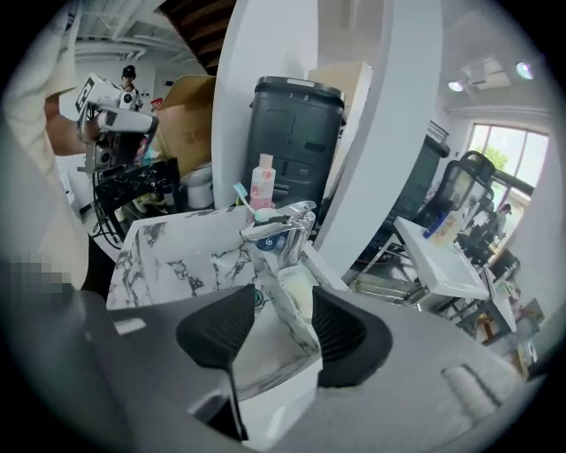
Can you measure the faucet at <294, 241> to the soap dish at <284, 280>?
8.5 cm.
What depth would a depth sensor at the camera report for the faucet at <294, 241>?
26.2 cm.
Work out how far the soap dish at <284, 280> is from the camera's viewpoint.
26.4 cm.
Can you tell how far the point at <350, 112> is from the camera?
118.2 cm.
Work out which of the point at <398, 287> and the point at <185, 226> is closer to the camera.
The point at <185, 226>.
Range to the point at <241, 225>?
42.8 cm.
Check whether the point at <356, 264> lies at a greater depth than the point at <200, 250>. Return a boolean.
True
